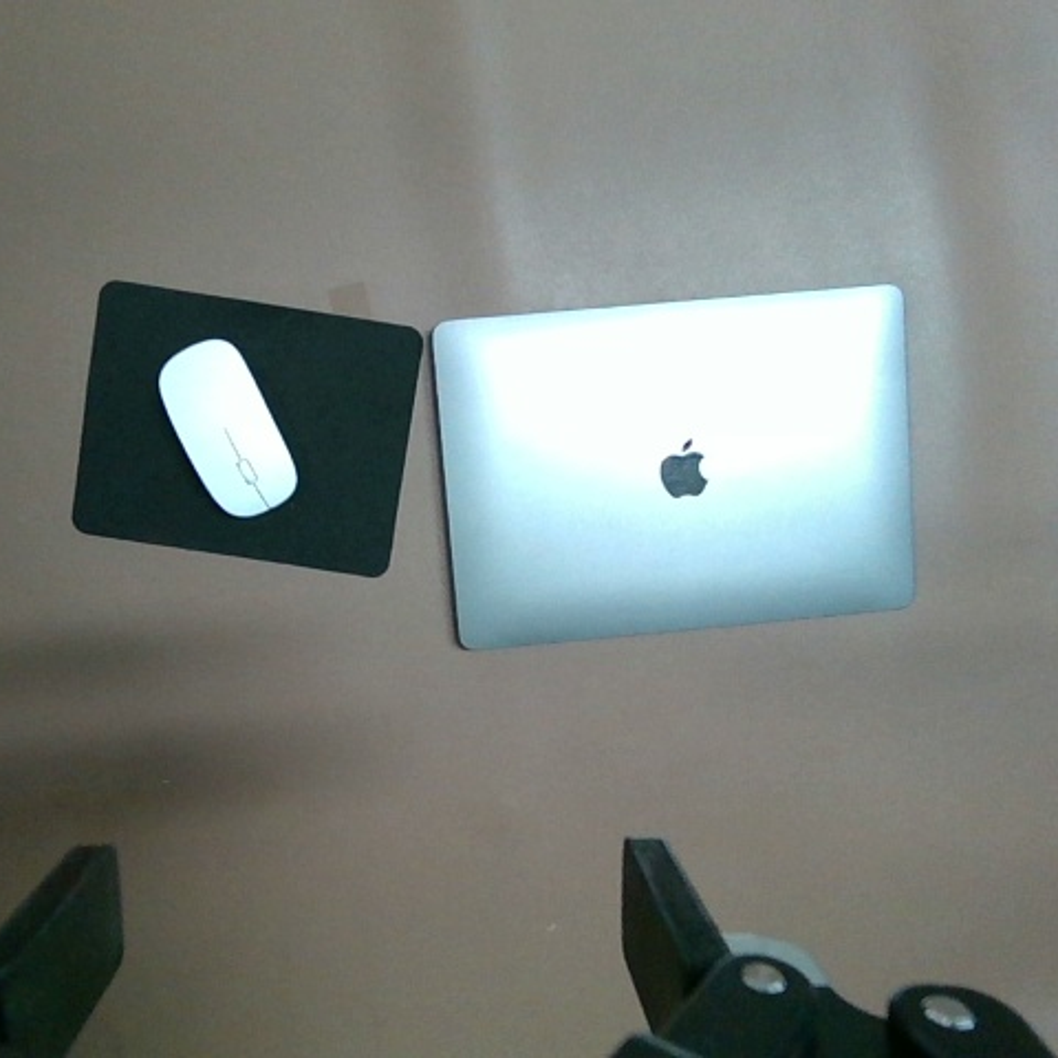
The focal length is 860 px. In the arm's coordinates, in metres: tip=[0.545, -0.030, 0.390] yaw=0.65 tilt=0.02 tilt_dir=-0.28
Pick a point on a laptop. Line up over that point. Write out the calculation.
Laptop: pixel (684, 463)
Going straight down, the gripper lands at: (407, 571)
Error right in the picture ≈ 0.179 m
Error up in the picture ≈ 0.066 m
Picture right, in the arm's axes = (cos(yaw), sin(yaw)) = (cos(0.65), sin(0.65)) = (0.796, 0.605)
Picture up, in the arm's axes = (-sin(yaw), cos(yaw)) = (-0.605, 0.796)
Move = error right * picture right + error up * picture up = 0.179 * (0.796, 0.605) + 0.066 * (-0.605, 0.796) = (0.103, 0.161) m
New position = tip + move = (0.545, -0.030) + (0.103, 0.161) = (0.648, 0.131) m
Length of the move = sqrt(0.103^2 + 0.161^2) = 0.191 m
Lined up before the move (within 0.02 m)? 0.191 >= 0.02, so no
